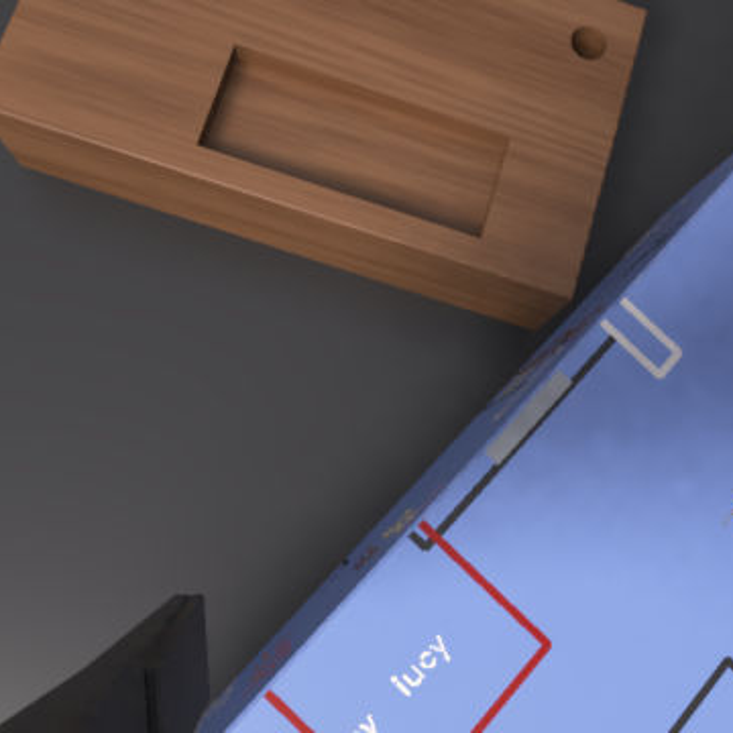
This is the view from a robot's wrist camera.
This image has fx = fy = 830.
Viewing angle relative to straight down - 11°
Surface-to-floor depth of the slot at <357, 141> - 0.7 centimeters
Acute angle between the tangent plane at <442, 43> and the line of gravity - 90°
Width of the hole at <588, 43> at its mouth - 1.0 centimeters
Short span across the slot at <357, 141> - 2.9 centimeters
